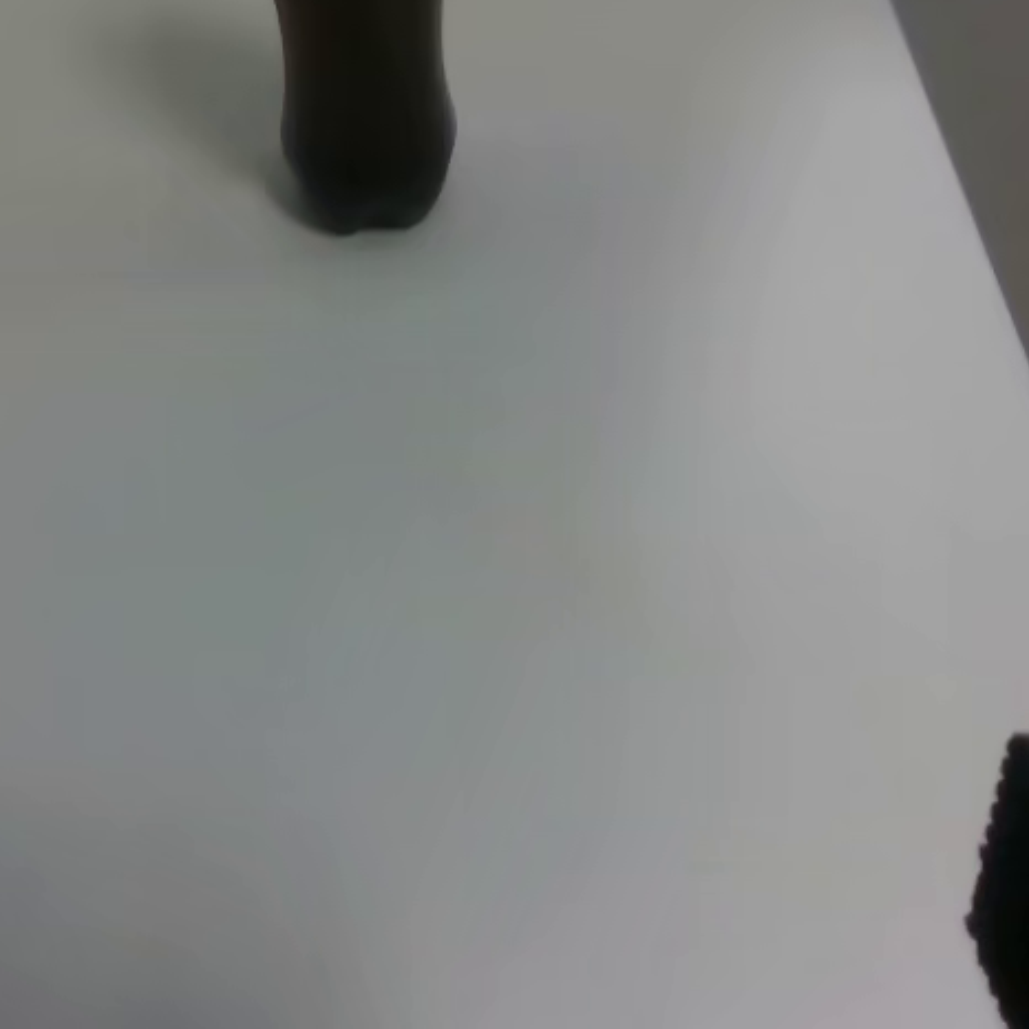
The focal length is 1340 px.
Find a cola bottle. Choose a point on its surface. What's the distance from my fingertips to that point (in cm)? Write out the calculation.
Where the fingertips would meet: at (439, 835), depth ≈ 12.0 cm
Cola bottle: at (365, 102), depth ≈ 44.8 cm
Forward = object depth - fingertip depth = 44.8 - 12.0 = 32.8 cm
Right of the fingertips ≈ -1.8 cm
Down from the fingertips ≈ -16.2 cm
Distance = √(forward² + right² + down²) = √(32.8² + (-1.8)² + (-16.2)²) = 36.6 cm
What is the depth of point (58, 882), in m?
0.37
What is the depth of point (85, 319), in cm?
48.2
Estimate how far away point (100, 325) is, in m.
0.48
